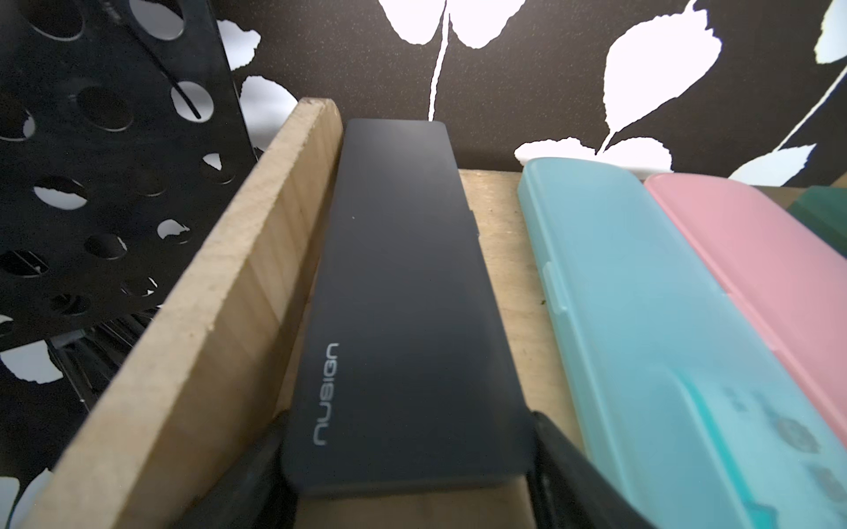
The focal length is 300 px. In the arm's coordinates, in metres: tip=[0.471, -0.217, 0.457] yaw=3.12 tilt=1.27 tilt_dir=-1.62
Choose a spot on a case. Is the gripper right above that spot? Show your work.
Case: pixel (710, 439)
Spot straight below the gripper: (416, 424)
Gap right in the picture ~ 0.087 m
Gap up in the picture ~ -0.006 m
Picture right, in the arm's axes = (cos(yaw), sin(yaw)) = (cos(3.12), sin(3.12)) = (-1.000, 0.022)
Picture up, in the arm's axes = (-sin(yaw), cos(yaw)) = (-0.022, -1.000)
Move = gap right * picture right + gap up * picture up = 0.087 * (-1.000, 0.022) + (-0.006) * (-0.022, -1.000) = (-0.087, 0.008) m
Goal = tip + move = (0.471, -0.217) + (-0.087, 0.008) = (0.384, -0.209) m
Length of the move = sqrt((-0.087)**2 + 0.008**2) = 0.087 m
Lined up (within 0.02 m)? 0.087 >= 0.02, so no
